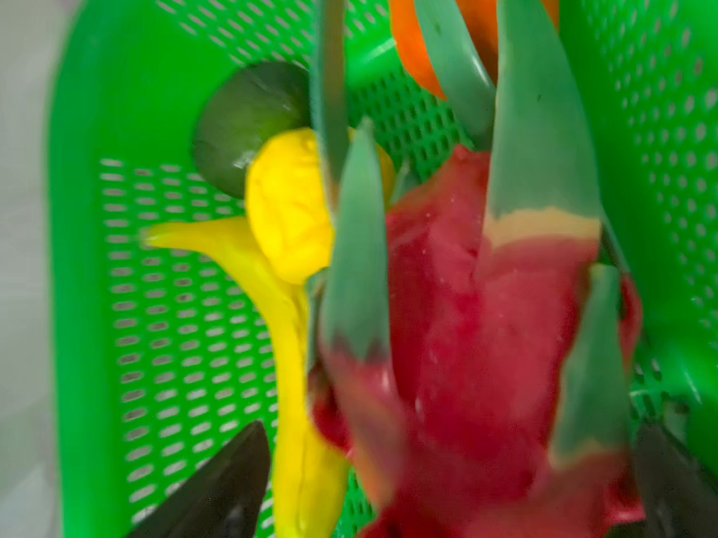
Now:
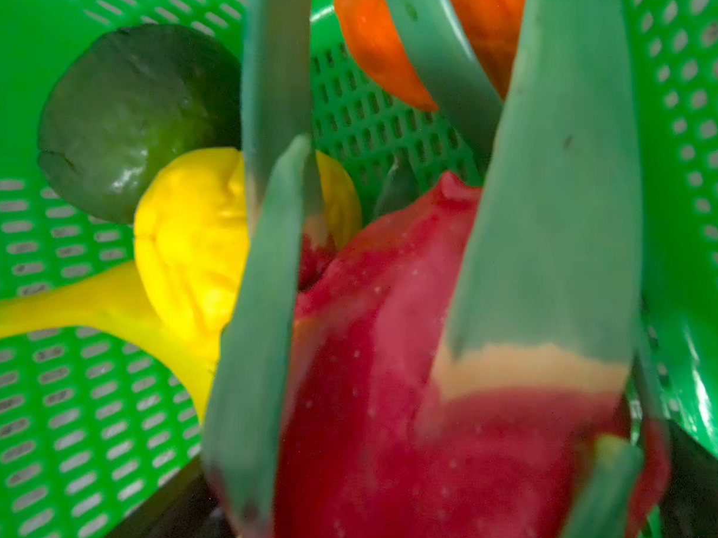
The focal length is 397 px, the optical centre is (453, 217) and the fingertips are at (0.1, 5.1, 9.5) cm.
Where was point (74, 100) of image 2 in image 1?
[219, 106]
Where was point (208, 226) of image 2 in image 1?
[294, 168]
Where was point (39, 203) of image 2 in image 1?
[186, 182]
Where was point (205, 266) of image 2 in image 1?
[290, 196]
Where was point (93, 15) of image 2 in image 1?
[233, 57]
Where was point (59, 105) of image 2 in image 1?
[209, 110]
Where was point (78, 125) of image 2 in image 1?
[219, 122]
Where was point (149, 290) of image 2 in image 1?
[252, 219]
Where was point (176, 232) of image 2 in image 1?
[273, 176]
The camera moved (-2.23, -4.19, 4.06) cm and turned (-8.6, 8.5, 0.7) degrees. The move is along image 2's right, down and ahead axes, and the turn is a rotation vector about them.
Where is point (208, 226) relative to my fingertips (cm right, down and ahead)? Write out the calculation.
Same point in image 1: (294, 168)
Lens distortion: small
Without the rotation = (294, 168) rotated by (8.6, -8.5, -0.7) degrees = (213, 102)
Disparity in y = 102 − 226 = -124 px
Pixels from centre = 102 − 217 = -115 px
Depth = (focal length × move down − pixels from centre × move ahead) ÷ disparity = (397 × (-4.19) − (-115) × 4.06) ÷ (-124) = (-1663.43 − (-466.9)) ÷ (-124) = -1196.53 ÷ (-124) = 9.6 cm
Right of the camera = (x − centre x) × depth ÷ focal length = (208 − 453) × 9.6 ÷ 397 = -5.9 cm
Down from the camera = (y − centre y) × depth ÷ focal length = (226 − 217) × 9.6 ÷ 397 = 0.2 cm
From the fingertips = (right, down, depth) − fingertips = (-5.9, 0.2, 9.6) − (0.1, 5.1, 9.5) = (-6.0, -4.9, 0.1) cm
Would closing now pinch that exact spot? no
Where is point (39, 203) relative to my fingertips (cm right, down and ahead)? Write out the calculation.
Same point in image 1: (186, 182)
Lens distortion: small
Without the rotation = (186, 182) rotated by (8.6, -8.5, -0.7) degrees = (80, 116)
Disparity in y = 116 − 203 = -87 px
Pixels from centre = 116 − 217 = -101 px
Depth = (focal length × move down − pixels from centre × move ahead) ÷ disparity = (397 × (-4.19) − (-101) × 4.06) ÷ (-87) = (-1663.43 − (-410.06)) ÷ (-87) = -1253.37 ÷ (-87) = 14.4 cm
Right of the camera = (x − centre x) × depth ÷ focal length = (39 − 453) × 14.4 ÷ 397 = -15.0 cm
Down from the camera = (y − centre y) × depth ÷ focal length = (203 − 217) × 14.4 ÷ 397 = -0.5 cm
From the fingertips = (right, down, depth) − fingertips = (-15.0, -0.5, 14.4) − (0.1, 5.1, 9.5) = (-15.1, -5.6, 4.9) cm
Would closing now pinch that exact spot? no
